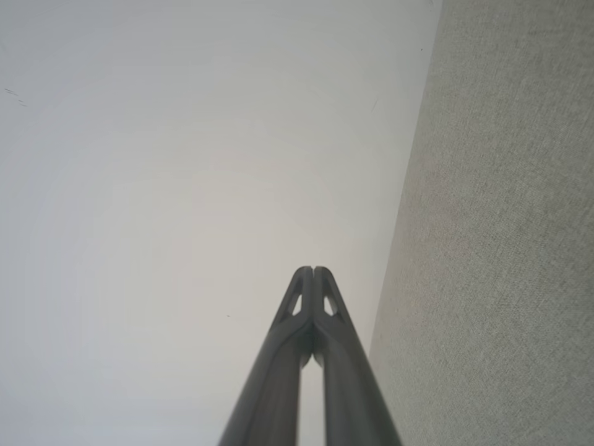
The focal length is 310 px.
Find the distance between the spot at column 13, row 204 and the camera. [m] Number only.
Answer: 0.511
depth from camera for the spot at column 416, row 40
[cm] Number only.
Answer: 45.8
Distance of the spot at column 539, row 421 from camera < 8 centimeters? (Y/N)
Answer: N
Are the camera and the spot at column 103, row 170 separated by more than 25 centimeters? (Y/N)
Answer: Y
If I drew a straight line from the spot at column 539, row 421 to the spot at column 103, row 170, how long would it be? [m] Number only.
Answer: 0.588
